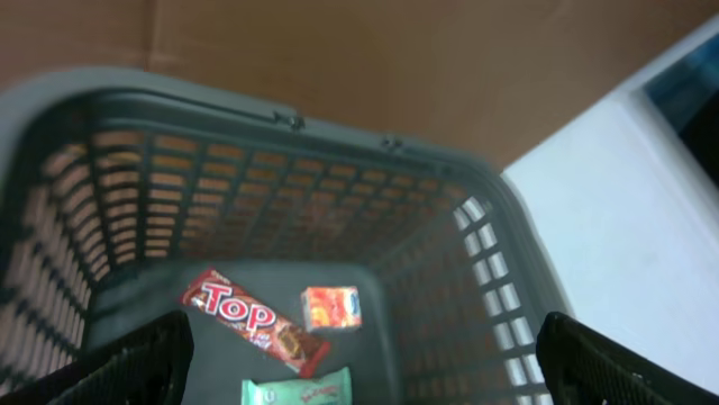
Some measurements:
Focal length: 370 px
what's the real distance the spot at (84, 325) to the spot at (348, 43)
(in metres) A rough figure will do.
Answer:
Close to 0.38 metres.
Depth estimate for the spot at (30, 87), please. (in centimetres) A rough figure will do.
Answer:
The depth is 19 centimetres.
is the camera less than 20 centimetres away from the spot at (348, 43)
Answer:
No.
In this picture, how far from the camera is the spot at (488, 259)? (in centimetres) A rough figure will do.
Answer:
Looks like 39 centimetres.
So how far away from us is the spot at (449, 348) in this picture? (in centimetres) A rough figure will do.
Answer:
About 43 centimetres from the camera.
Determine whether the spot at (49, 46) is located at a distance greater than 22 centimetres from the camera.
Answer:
Yes.
